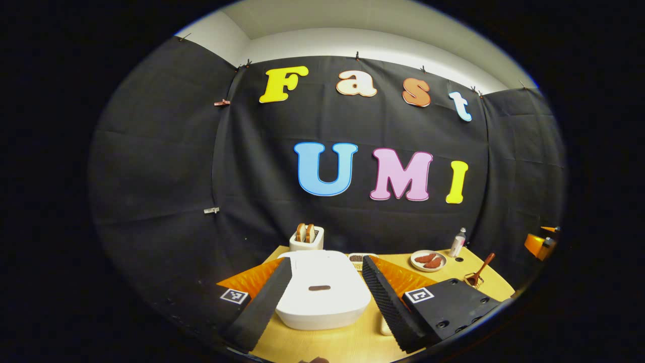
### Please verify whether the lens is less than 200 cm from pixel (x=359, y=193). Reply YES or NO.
YES.

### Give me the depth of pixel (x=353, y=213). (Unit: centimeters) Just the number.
84.4

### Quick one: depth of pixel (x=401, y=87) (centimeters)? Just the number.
70.7

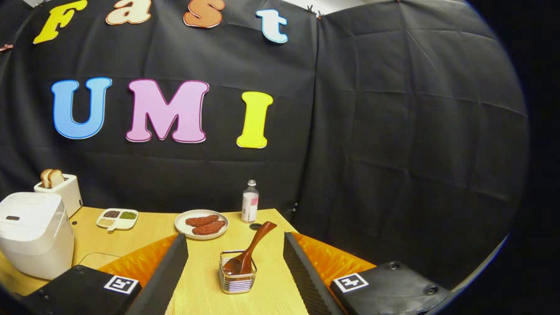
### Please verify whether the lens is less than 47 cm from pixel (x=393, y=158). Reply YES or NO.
NO.

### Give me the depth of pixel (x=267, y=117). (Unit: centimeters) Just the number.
99.5

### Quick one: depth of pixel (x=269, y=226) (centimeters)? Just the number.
44.0

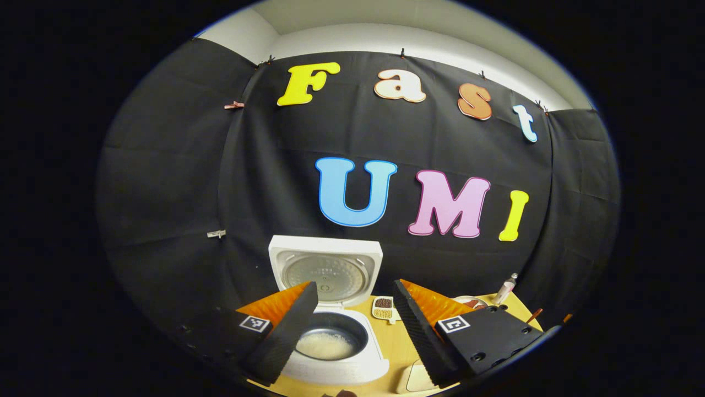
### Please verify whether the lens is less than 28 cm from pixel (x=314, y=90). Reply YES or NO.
NO.

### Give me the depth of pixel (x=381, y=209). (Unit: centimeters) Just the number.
70.6

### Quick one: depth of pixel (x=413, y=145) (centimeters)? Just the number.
64.5

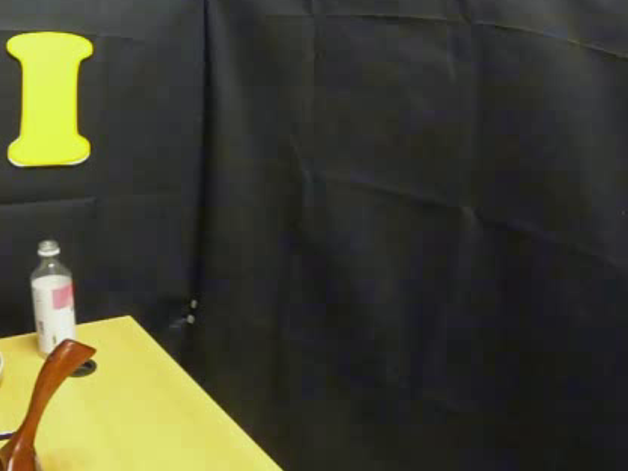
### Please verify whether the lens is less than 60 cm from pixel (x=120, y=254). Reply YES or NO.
NO.

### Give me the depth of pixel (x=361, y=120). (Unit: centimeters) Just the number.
90.6

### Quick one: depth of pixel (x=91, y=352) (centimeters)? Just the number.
35.5

